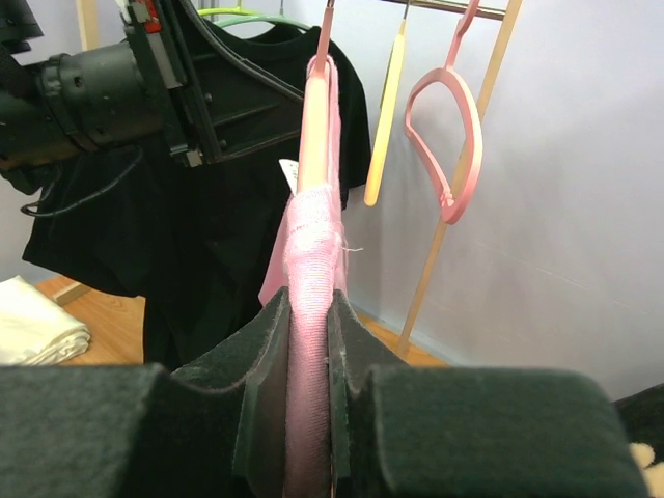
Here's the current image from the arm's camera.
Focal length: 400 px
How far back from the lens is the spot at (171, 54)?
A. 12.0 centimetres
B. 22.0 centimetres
B

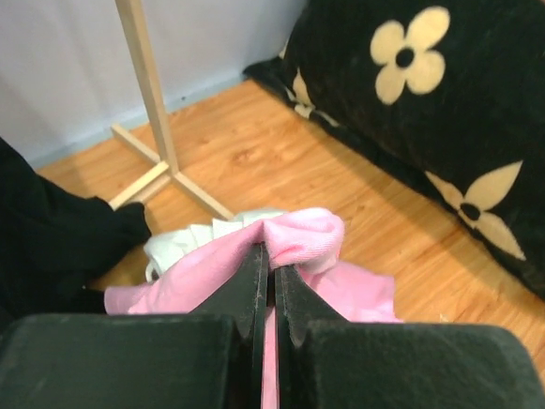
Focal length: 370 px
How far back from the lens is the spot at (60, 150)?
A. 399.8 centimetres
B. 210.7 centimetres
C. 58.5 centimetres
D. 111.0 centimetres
C

